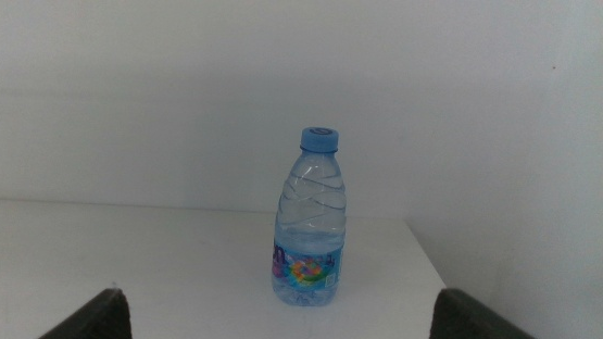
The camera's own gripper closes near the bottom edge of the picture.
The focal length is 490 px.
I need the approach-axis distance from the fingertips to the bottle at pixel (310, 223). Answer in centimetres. 30.1 cm
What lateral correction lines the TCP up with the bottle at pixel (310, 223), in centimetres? Right by 4.1 cm
